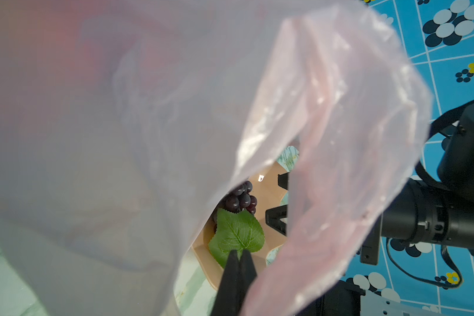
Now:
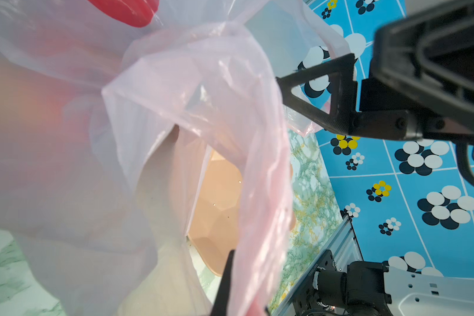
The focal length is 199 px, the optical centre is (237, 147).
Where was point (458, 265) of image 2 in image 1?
[415, 290]
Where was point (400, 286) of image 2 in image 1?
[375, 312]
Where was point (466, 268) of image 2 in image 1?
[421, 294]
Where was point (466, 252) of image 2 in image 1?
[423, 280]
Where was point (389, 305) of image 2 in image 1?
out of view
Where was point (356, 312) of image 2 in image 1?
out of view
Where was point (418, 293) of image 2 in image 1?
out of view
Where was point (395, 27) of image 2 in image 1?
moved
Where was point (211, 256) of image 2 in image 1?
[209, 266]
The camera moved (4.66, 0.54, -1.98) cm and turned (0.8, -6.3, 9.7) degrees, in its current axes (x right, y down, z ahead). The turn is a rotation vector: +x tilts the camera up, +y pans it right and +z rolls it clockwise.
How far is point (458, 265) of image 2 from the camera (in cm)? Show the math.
Match in image 1: (415, 290)
Lens distortion: small, but non-square pixels can throw off triangulation
Estimated depth ≈ 53.4 cm
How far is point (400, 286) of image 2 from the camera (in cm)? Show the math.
Match in image 1: (375, 312)
Lens distortion: small, but non-square pixels can throw off triangulation
Estimated depth ≈ 32.6 cm
